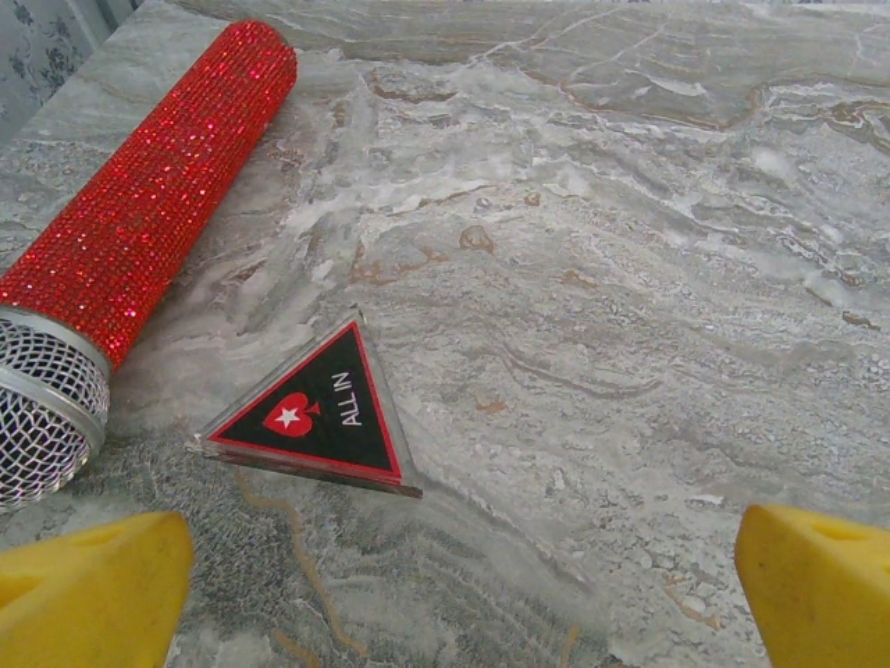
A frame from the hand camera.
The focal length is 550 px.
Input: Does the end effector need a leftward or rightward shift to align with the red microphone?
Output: Left
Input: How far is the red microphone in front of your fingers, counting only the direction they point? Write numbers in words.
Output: Seven centimetres
